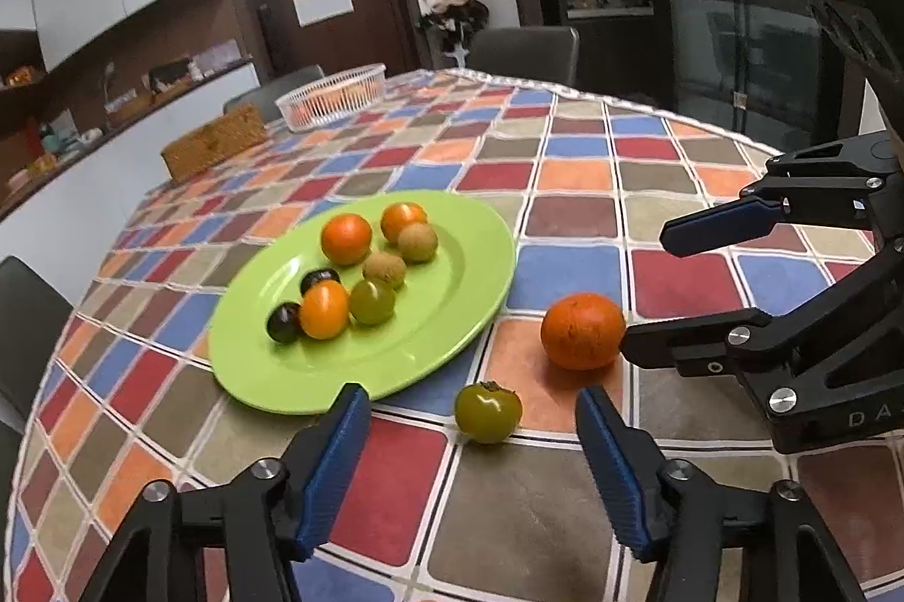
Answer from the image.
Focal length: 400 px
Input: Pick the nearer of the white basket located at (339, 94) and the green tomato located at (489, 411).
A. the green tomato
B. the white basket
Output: A
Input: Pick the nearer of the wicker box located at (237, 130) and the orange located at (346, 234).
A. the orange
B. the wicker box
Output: A
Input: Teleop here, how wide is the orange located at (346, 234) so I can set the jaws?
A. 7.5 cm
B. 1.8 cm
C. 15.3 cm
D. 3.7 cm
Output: D
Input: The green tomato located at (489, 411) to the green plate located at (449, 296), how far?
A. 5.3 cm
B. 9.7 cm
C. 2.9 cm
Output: B
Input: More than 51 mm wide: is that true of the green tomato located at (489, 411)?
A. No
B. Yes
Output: A
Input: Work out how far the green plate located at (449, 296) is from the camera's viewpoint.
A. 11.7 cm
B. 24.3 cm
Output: B
